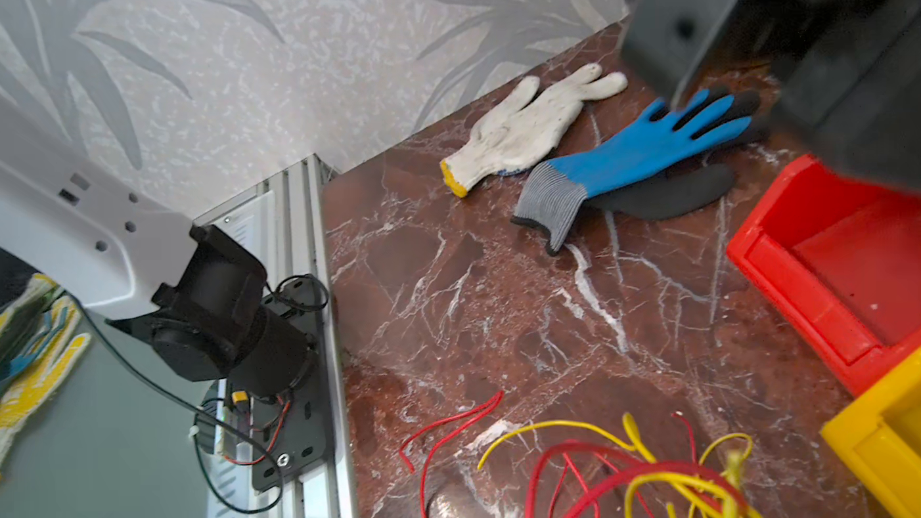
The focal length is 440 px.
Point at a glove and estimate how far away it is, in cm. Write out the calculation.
Pixel: (519, 130)
Edge pixels: (451, 188), (596, 63)
Span in the image = sqrt((596 - 451)^2 + (188 - 63)^2) = 191 px
True span: about 22.0 cm
Distance = focal length * true span / span in the image = 440 * 22.0 / 191 = 50.7 cm
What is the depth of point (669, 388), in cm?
31.0
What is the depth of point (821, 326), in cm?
26.6
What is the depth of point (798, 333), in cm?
27.8
